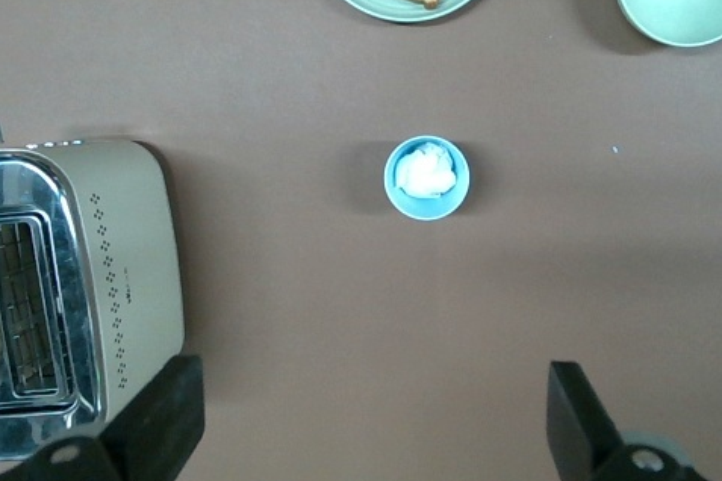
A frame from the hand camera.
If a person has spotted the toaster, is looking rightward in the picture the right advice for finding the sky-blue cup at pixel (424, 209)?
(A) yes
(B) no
A
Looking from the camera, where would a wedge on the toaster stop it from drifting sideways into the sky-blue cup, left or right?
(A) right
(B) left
A
